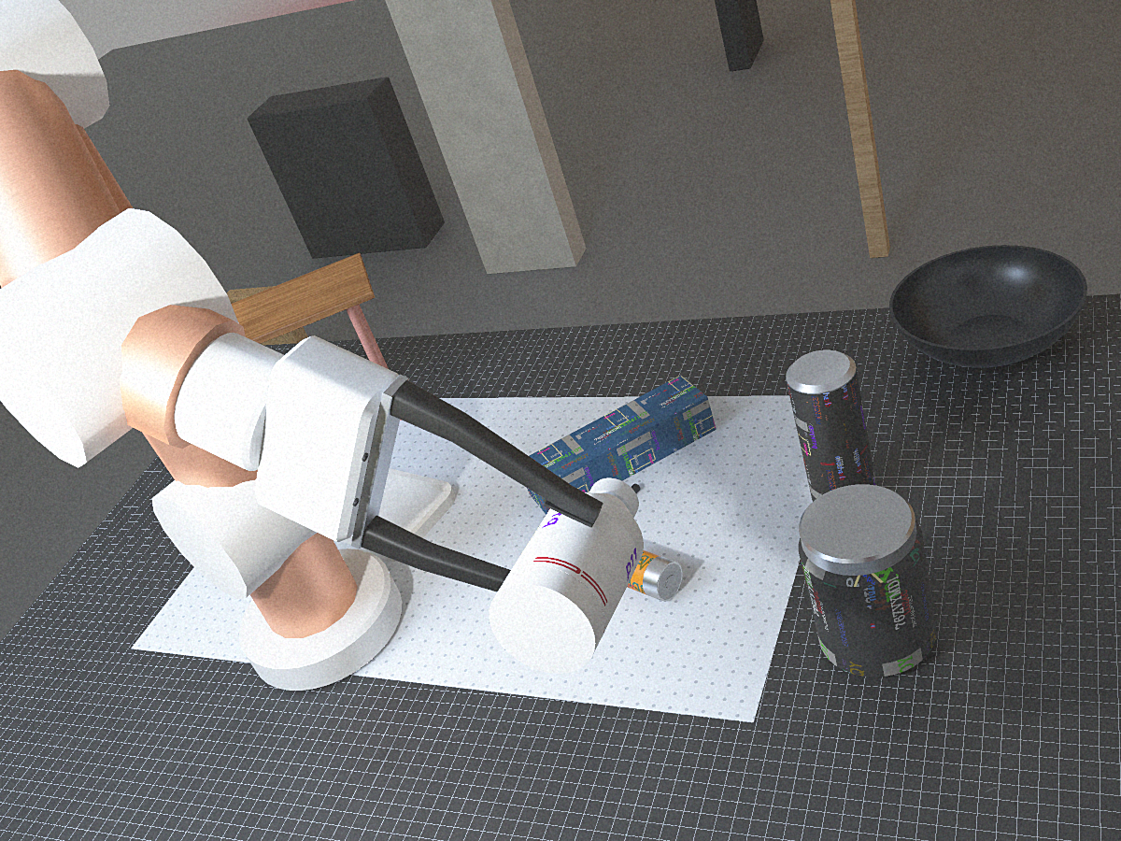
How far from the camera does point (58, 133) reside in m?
0.725

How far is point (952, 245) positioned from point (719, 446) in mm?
1808

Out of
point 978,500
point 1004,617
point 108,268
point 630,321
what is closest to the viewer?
point 108,268

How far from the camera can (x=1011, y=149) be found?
2934 millimetres

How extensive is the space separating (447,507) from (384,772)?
29.4cm

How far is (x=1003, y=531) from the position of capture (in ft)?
2.956

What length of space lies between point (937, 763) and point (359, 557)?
0.515m

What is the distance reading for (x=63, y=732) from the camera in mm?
1026

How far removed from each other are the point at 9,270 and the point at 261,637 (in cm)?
41.9

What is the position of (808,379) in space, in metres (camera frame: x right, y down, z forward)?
(0.187, -0.031, 0.894)

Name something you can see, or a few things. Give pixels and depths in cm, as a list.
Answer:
- box (630, 437): 105.9 cm
- bowl (988, 305): 112.0 cm

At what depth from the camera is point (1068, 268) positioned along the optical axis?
1.065 m

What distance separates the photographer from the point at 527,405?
4.000ft

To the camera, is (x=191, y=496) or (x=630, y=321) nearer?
(x=191, y=496)

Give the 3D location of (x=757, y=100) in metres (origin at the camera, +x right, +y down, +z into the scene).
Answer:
(0.598, -0.973, 3.601)

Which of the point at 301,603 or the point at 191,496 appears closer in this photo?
the point at 191,496

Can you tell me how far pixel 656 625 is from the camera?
0.926 metres

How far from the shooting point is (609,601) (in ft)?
2.001
